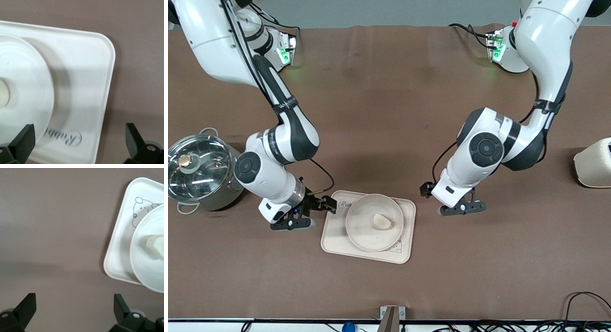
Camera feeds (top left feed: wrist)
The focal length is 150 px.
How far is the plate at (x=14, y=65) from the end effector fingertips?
179 mm
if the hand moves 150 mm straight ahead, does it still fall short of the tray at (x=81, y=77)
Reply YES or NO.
NO
